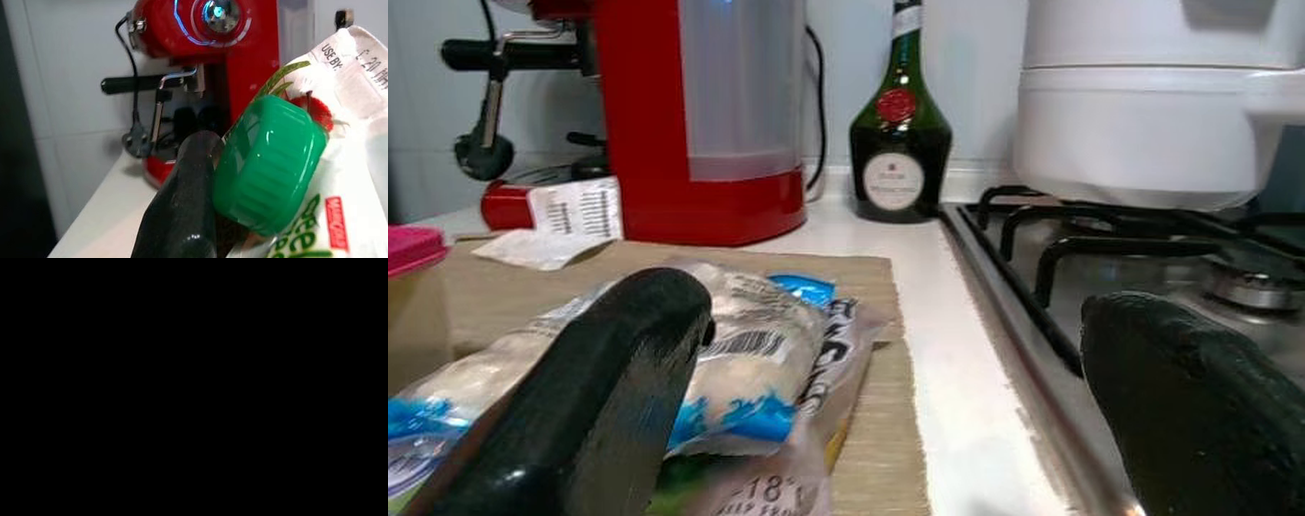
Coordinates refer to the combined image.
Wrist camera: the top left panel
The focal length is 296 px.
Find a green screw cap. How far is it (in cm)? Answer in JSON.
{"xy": [268, 162], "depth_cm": 6.0}
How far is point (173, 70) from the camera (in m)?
0.46
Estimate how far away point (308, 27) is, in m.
0.41
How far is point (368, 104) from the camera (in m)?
0.07
